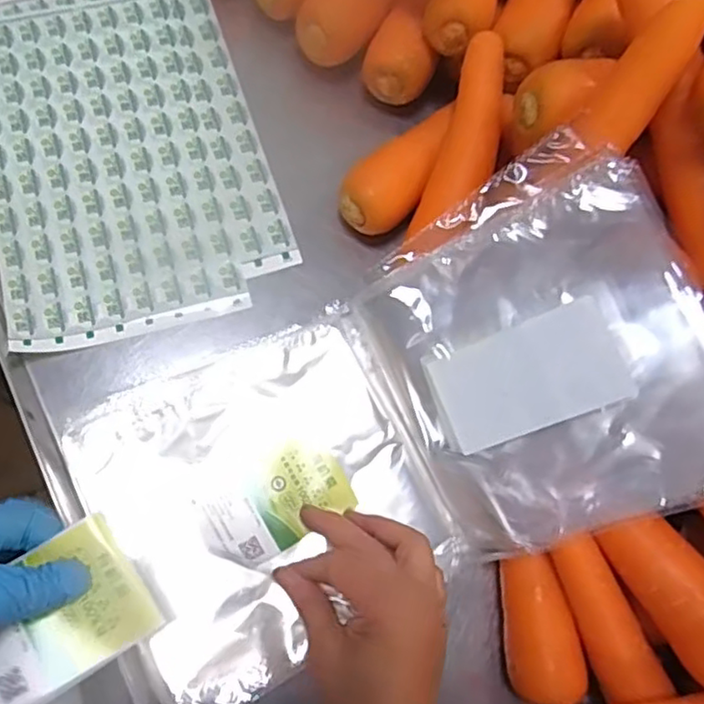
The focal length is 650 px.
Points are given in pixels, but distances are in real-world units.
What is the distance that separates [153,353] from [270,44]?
27.8cm

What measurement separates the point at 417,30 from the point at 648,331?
26.8cm

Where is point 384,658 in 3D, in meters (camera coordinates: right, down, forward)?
(0.015, 0.157, 0.329)

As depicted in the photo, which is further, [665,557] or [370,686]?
[665,557]

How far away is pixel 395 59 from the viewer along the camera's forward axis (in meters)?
0.487

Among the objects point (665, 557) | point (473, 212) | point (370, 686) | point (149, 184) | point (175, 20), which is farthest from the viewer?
point (175, 20)

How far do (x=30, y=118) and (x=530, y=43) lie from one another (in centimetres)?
36.3

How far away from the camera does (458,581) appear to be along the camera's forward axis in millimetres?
414

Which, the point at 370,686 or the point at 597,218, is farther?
the point at 597,218

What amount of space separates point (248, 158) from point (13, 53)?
0.672ft

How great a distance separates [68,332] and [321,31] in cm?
28.6

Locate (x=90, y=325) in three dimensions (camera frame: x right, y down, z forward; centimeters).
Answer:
(-18.5, -1.8, 43.4)

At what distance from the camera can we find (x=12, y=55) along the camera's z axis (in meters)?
0.485

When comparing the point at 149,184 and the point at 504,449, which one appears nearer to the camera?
the point at 504,449

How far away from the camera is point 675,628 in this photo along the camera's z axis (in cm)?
36.4

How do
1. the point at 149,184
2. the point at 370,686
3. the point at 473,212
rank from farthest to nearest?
the point at 149,184 > the point at 473,212 > the point at 370,686

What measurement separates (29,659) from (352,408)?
0.760ft

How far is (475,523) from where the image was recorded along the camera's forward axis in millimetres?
397

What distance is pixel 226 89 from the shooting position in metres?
0.509

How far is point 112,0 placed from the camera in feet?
1.692

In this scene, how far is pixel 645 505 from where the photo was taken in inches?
14.19

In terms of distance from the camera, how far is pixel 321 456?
0.414m

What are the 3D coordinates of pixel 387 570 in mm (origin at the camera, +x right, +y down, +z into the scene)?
(17, 121, 355)
